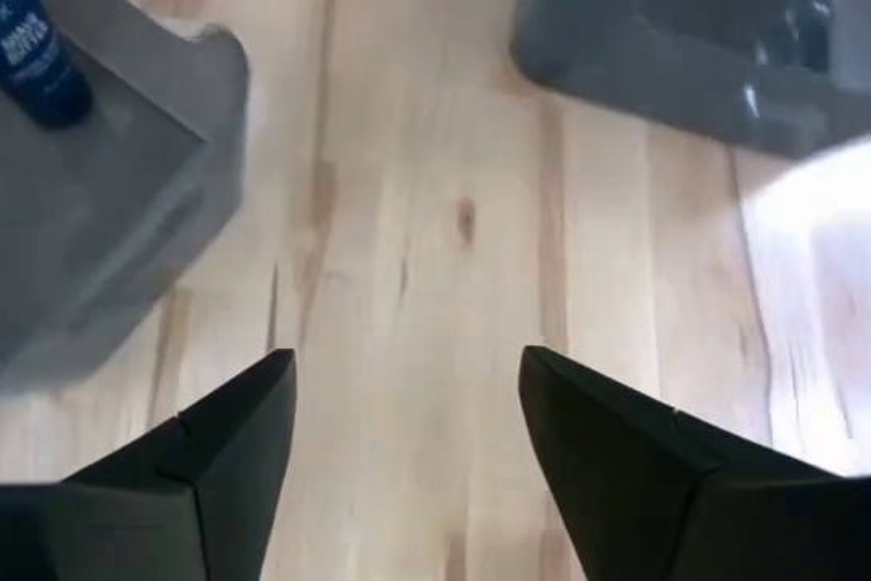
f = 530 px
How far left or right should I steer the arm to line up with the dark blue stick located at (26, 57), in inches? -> 5.2in to the left, more or less.
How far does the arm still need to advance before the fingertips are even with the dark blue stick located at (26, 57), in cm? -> The dark blue stick located at (26, 57): 10.3cm.
